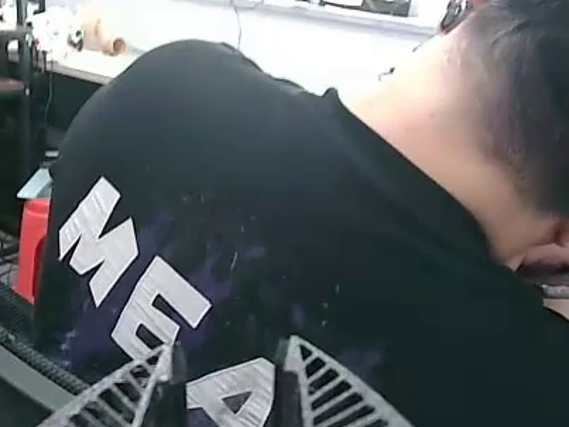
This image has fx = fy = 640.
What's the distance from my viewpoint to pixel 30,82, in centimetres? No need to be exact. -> 157
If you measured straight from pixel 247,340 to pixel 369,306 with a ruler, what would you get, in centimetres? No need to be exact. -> 7
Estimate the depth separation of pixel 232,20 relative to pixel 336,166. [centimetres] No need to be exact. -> 170
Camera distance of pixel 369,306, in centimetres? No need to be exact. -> 33
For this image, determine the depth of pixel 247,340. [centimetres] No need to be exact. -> 35
